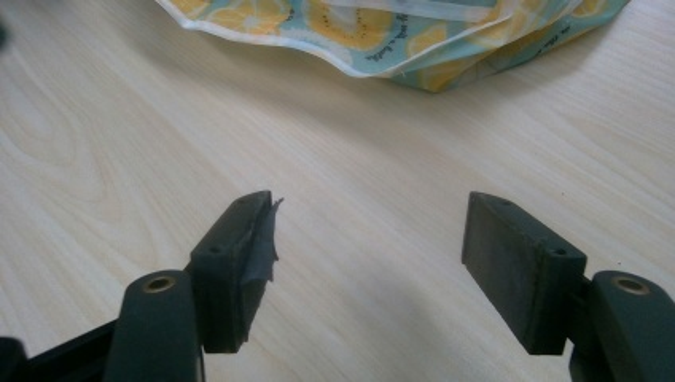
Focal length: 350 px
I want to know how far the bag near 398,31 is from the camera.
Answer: 17.1 centimetres
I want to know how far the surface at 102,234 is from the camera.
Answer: 14.8 centimetres
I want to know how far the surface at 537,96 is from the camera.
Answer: 18.4 centimetres
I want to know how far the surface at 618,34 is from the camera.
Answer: 20.9 centimetres
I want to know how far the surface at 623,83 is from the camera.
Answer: 18.8 centimetres
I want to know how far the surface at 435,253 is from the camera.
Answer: 14.1 centimetres
